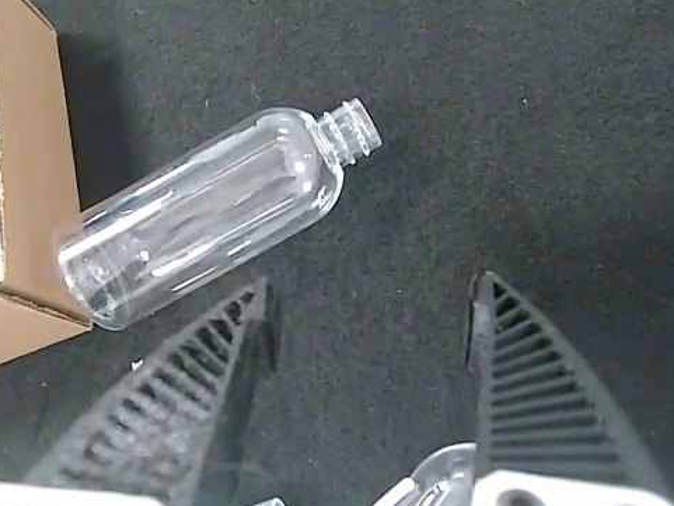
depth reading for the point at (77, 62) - 11 in
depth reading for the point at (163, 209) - 8 in
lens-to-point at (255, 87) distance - 10 in
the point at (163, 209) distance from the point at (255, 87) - 3 in
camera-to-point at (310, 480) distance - 8 in
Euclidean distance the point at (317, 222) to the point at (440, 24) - 4 in
